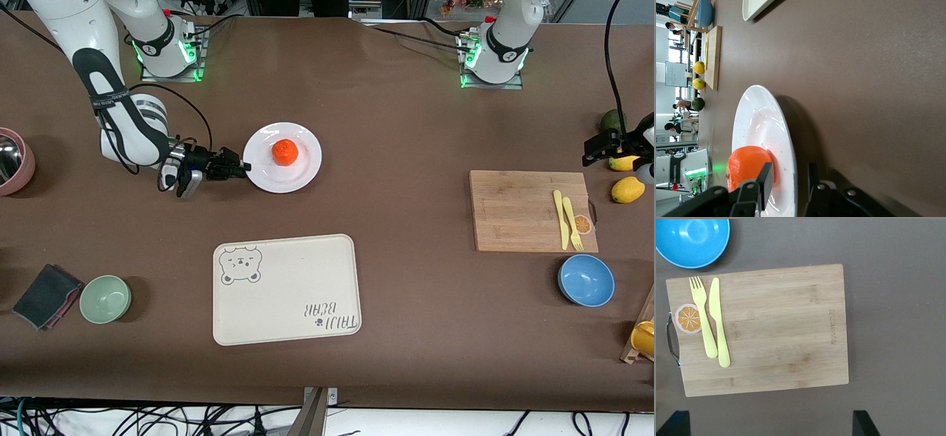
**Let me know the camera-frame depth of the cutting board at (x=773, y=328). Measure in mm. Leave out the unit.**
527

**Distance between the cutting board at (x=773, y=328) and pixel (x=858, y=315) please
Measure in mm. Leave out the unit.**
167

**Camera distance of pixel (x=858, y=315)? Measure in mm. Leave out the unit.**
544

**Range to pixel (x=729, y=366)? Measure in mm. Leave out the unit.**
541

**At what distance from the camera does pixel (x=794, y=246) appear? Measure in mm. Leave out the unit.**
506

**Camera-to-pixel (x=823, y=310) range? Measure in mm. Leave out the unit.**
524

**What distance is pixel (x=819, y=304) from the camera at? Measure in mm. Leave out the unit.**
520

